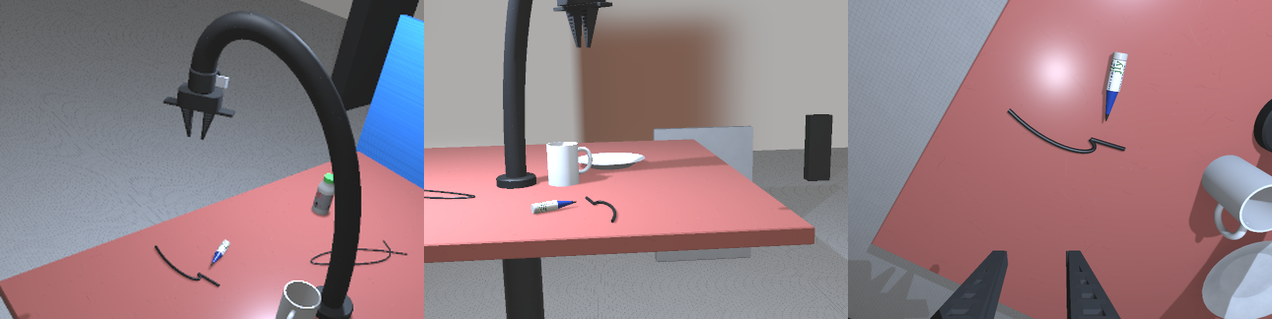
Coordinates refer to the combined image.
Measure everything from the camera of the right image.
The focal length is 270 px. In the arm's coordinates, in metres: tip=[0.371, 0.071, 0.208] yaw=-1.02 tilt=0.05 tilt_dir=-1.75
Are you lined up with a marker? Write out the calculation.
Marker: at (1114, 80)
Going straight down, the gripper lands at: (1047, 102)
Gap right in the image ≈ 0.087 m
Gap up in the image ≈ 0.030 m
Image right, in the arm's axes = (cos(yaw), sin(yaw)) = (cos(-1.02), sin(-1.02)) = (0.523, -0.852)
Image up, in the arm's axes = (-sin(yaw), cos(yaw)) = (0.852, 0.523)
Move = gap right × image right + gap up × image up = 0.087 × (0.523, -0.852) + 0.030 × (0.852, 0.523) = (0.071, -0.058) m
Target = tip + move = (0.371, 0.071) + (0.071, -0.058) = (0.442, 0.013) m
Distance to move = √(0.071² + (-0.058)²) = 0.092 m
Lined up (within 0.02 m)? 0.092 ≥ 0.02, so no
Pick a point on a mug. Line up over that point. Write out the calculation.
Mug: at (1235, 191)
Going straight down, the gripper lands at: (1047, 102)
Gap right in the image ≈ 0.240 m
Gap up in the image ≈ -0.102 m
Image right, in the arm's axes = (cos(yaw), sin(yaw)) = (cos(-1.02), sin(-1.02)) = (0.523, -0.852)
Image up, in the arm's axes = (-sin(yaw), cos(yaw)) = (0.852, 0.523)
Move = gap right × image right + gap up × image up = 0.240 × (0.523, -0.852) + (-0.102) × (0.852, 0.523) = (0.039, -0.258) m
Target = tip + move = (0.371, 0.071) + (0.039, -0.258) = (0.410, -0.187) m
Distance to move = √(0.039² + (-0.258)²) = 0.261 m
Lined up before the move (within 0.02 m)? 0.261 ≥ 0.02, so no
